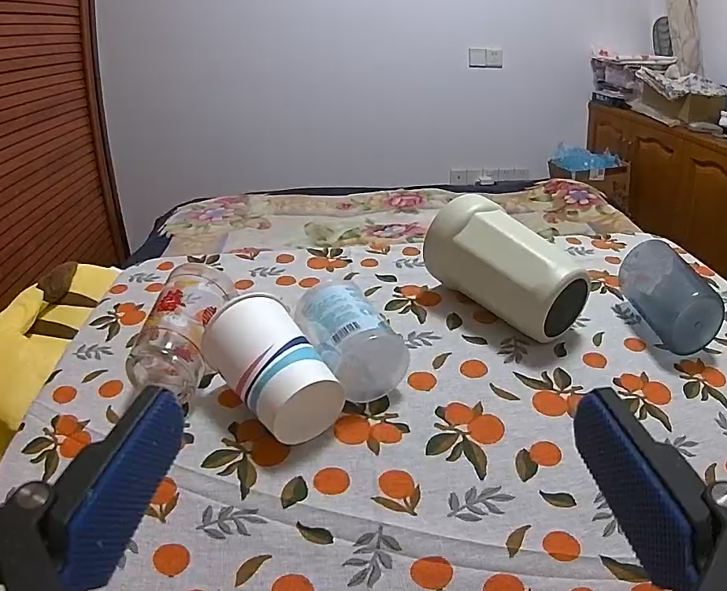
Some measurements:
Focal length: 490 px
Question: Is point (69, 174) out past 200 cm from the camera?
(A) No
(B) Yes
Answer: (A)

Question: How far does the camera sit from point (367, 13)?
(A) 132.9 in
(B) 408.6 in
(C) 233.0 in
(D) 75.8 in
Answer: (D)

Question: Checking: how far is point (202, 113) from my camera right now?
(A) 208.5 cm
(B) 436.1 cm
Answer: (A)

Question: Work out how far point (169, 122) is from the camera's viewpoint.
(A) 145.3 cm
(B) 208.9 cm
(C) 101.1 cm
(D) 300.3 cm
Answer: (B)

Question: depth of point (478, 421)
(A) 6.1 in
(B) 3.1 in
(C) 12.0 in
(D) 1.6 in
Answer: (C)

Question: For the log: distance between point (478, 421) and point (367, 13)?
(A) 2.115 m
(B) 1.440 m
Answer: (A)

